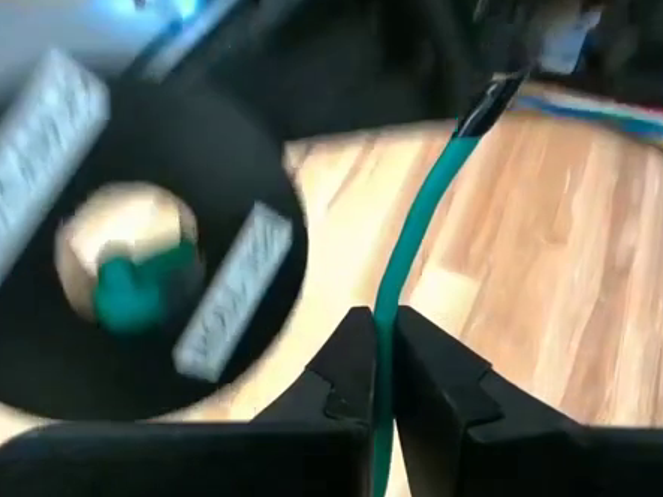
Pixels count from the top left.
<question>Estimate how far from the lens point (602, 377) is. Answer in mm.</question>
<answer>295</answer>
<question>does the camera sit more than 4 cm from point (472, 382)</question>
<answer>Yes.</answer>
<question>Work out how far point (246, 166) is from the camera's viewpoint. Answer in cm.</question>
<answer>11.8</answer>
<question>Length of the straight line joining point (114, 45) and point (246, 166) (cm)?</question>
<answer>223.7</answer>
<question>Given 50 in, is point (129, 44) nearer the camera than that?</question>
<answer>No.</answer>
